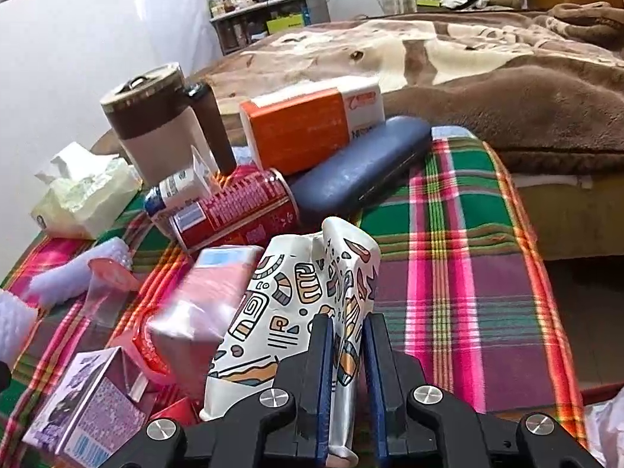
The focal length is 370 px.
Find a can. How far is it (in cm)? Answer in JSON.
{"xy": [254, 208], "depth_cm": 24.2}
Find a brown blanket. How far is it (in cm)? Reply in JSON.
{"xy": [598, 88], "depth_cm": 44.0}
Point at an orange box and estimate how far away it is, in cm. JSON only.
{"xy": [296, 125], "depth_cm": 31.0}
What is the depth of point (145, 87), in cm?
26.1
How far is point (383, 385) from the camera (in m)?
0.083
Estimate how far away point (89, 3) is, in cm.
111.4
